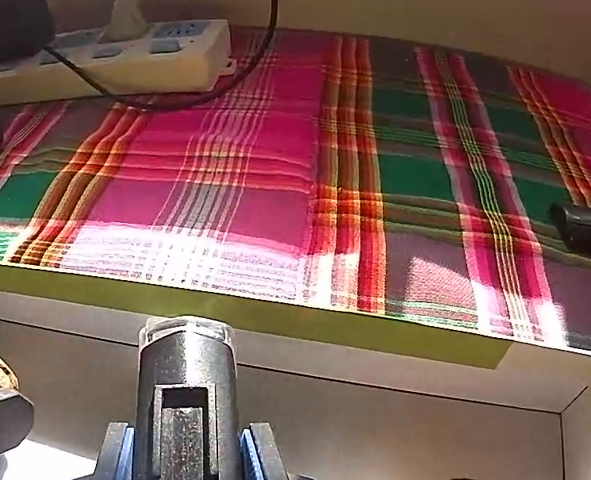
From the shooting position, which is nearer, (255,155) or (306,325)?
(306,325)

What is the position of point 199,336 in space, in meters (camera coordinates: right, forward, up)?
(-0.025, 0.124, -0.025)

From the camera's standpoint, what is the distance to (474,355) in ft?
0.435

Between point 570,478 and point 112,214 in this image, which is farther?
point 112,214

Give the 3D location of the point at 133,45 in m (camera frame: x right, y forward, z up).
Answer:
(-0.101, 0.299, 0.135)

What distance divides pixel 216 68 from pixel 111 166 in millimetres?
109

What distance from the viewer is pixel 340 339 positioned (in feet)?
0.453

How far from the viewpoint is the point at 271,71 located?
32.0 centimetres

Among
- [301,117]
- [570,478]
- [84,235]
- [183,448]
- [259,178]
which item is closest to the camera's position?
[183,448]

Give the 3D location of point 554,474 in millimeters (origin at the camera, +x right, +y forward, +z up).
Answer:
(89, 130, -69)

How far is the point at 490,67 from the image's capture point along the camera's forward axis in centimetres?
35.3

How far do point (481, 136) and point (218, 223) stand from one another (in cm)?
17.1

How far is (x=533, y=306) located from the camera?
184mm

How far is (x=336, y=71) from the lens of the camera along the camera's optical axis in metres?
0.324

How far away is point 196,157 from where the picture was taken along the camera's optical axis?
0.242 meters

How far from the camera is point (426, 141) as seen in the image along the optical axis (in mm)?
264

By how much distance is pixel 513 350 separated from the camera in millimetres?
128

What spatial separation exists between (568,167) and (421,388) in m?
0.196

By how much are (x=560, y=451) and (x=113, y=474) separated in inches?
5.48

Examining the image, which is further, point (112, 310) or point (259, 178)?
point (259, 178)

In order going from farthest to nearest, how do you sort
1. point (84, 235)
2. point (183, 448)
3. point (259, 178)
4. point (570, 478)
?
1. point (259, 178)
2. point (84, 235)
3. point (570, 478)
4. point (183, 448)

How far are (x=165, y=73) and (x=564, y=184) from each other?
0.244m

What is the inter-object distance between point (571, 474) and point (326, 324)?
95 millimetres
